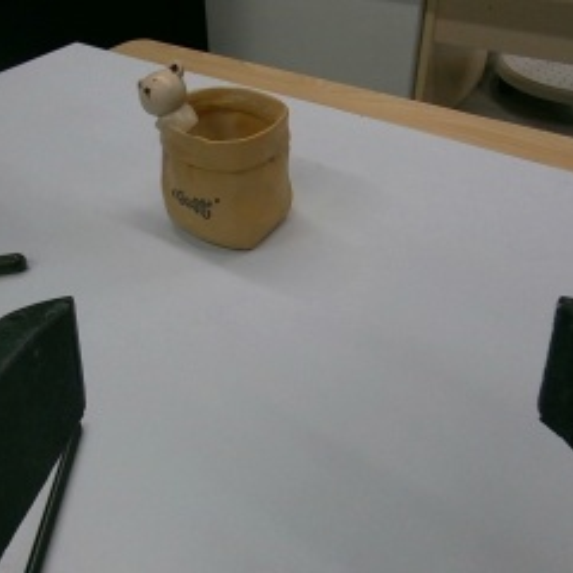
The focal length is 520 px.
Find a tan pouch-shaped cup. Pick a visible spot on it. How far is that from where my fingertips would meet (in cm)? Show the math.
Where the fingertips would meet: pixel (304, 316), depth ≈ 11.2 cm
Tan pouch-shaped cup: pixel (228, 168), depth ≈ 28.7 cm
Forward = object depth − fingertip depth = 28.7 − 11.2 = 17.5 cm
Right of the fingertips ≈ -2.9 cm
Down from the fingertips ≈ -7.2 cm
Straight-line distance = √(forward² + right² + down²) = √(17.5² + (-2.9)² + (-7.2)²) = 19.1 cm
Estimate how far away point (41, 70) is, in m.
0.585
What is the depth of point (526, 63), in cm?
177.3
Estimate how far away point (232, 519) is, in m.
0.207
